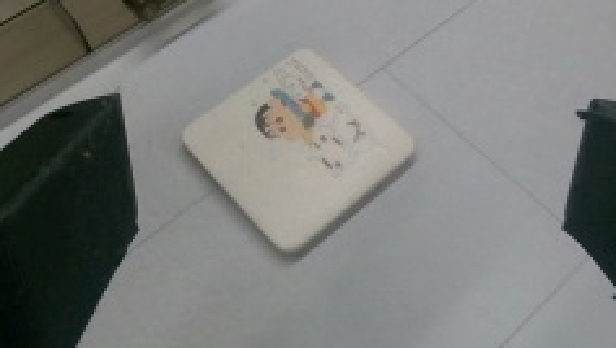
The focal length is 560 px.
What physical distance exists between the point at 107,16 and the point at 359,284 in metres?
0.130

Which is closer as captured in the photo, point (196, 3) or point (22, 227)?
point (22, 227)

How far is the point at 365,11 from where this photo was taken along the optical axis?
0.707 ft

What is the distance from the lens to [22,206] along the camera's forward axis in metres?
0.068

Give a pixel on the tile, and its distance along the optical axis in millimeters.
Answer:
(295, 146), 181 millimeters

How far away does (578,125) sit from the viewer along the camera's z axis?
0.619 ft

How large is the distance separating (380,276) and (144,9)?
0.400ft

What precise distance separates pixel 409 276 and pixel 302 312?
33 mm

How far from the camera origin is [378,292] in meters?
0.164

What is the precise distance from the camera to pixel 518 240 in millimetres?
170

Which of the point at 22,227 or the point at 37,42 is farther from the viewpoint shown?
the point at 37,42

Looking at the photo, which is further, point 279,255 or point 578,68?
point 578,68

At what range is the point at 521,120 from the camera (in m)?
0.190

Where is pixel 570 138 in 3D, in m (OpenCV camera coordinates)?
(0.088, -0.012, 0.187)

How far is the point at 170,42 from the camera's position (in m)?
0.211

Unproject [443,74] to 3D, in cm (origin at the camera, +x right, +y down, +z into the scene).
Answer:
(4.8, -3.6, 20.0)

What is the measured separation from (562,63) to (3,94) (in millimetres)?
197

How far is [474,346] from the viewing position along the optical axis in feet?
0.511
